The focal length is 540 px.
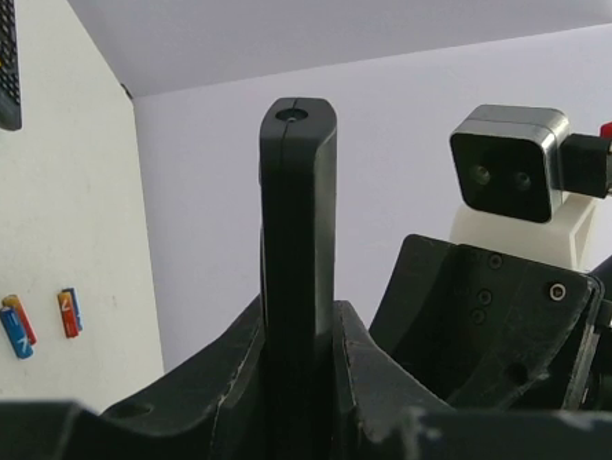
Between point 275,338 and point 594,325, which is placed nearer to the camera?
point 275,338

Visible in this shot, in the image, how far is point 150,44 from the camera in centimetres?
86.6

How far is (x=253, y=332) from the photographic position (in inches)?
4.42

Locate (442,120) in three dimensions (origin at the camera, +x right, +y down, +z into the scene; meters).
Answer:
(0.241, -0.193, 0.953)

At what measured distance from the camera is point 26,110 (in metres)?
0.522

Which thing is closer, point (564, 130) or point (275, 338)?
point (275, 338)

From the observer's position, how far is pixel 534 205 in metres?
0.214

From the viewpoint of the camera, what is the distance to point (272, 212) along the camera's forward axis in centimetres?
8.9

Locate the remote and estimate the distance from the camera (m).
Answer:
[300, 214], 0.088 m

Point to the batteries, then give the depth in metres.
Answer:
(17, 327), 0.412 metres

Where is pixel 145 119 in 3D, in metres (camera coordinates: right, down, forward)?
(-0.284, -0.195, 0.970)

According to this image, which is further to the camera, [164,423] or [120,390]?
[120,390]

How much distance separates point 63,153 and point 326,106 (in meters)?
0.567

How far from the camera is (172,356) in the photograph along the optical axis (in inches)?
33.72

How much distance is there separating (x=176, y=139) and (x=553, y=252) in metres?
0.831

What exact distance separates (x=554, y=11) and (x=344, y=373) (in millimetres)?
1048

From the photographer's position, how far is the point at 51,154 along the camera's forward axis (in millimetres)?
560

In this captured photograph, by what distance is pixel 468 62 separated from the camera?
3.228ft

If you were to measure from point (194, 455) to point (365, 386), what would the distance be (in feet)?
0.110
